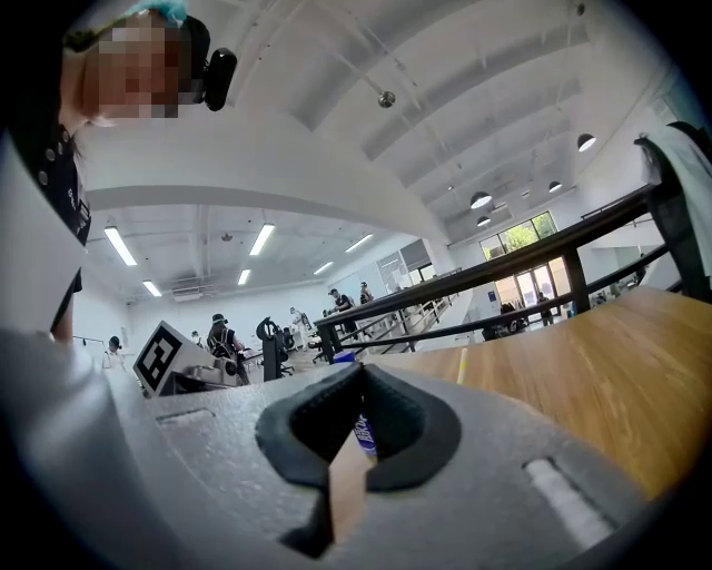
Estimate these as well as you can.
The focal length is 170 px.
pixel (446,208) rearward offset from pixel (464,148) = 2.51m.
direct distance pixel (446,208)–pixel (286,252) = 5.89m.
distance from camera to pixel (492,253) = 5.21m.
